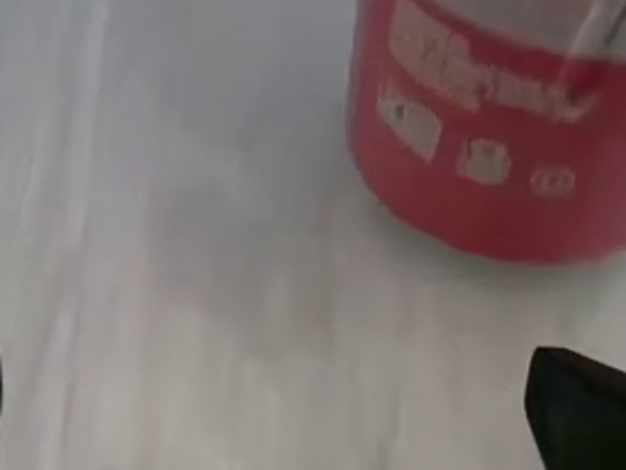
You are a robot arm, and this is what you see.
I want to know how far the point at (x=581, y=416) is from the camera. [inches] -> roughly 3.9 in
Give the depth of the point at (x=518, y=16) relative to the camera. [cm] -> roughly 10.3 cm
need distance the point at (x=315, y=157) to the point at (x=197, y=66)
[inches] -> roughly 1.6 in
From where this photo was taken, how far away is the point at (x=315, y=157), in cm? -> roughly 16.6 cm
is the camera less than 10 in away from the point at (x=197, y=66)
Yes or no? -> yes
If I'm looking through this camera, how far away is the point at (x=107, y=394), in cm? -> roughly 13.7 cm
